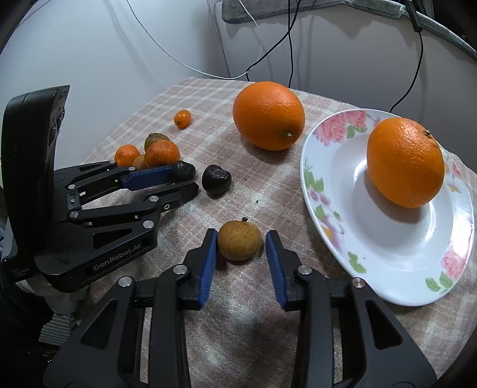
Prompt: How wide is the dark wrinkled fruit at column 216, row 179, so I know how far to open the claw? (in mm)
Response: Roughly 25 millimetres.

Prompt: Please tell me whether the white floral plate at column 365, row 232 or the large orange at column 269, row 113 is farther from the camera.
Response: The large orange.

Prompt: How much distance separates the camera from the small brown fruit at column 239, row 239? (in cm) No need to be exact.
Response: Roughly 11 centimetres.

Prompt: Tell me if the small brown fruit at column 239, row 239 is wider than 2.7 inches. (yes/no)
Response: No.

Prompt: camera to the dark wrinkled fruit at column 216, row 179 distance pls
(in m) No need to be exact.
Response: Roughly 0.15 metres.

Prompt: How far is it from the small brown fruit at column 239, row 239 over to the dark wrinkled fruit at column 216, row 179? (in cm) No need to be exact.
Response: Roughly 6 centimetres.

